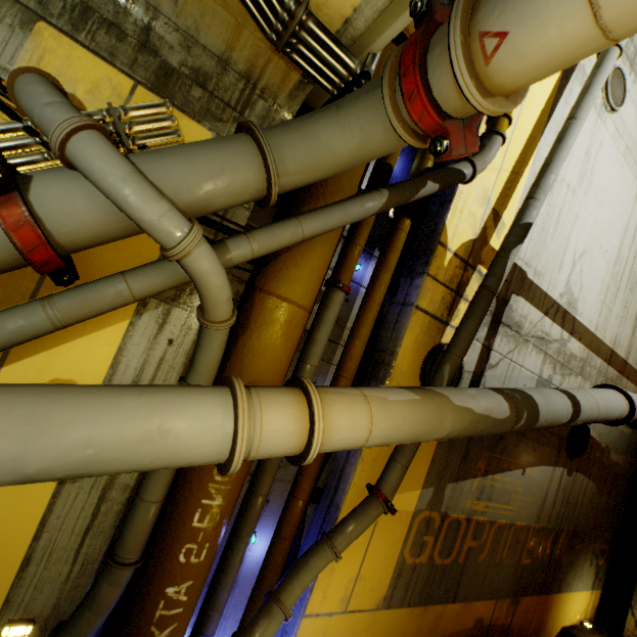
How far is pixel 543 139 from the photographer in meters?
5.34

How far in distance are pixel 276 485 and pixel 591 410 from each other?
168 inches

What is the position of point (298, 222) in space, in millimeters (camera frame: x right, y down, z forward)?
(-190, -877, 2973)

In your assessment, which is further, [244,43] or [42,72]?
[244,43]

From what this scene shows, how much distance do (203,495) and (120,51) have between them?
3747 mm

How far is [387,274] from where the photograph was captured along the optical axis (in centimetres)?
410

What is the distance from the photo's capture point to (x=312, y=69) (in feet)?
8.55

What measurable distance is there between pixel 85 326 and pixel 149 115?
1.79 metres

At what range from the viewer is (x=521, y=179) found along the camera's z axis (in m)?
5.17

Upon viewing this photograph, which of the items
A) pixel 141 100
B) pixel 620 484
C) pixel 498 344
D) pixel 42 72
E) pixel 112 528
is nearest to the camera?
pixel 42 72

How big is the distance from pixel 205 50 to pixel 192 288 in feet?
6.60

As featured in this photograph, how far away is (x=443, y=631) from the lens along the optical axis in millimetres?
5383

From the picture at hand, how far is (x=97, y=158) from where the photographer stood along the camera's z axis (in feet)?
5.89

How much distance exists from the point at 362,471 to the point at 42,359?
3.56m

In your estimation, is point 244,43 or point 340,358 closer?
point 244,43

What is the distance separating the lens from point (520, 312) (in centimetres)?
553

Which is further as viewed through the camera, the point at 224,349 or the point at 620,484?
the point at 620,484

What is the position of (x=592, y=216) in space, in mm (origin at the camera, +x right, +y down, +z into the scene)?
(5285, -1977, 6370)

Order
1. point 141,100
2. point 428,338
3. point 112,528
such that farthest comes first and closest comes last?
point 428,338 → point 112,528 → point 141,100

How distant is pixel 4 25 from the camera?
220 cm

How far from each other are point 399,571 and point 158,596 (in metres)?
3.36

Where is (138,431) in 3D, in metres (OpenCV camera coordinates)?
(-0.98, 0.62, 1.77)

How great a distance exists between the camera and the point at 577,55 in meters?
1.45
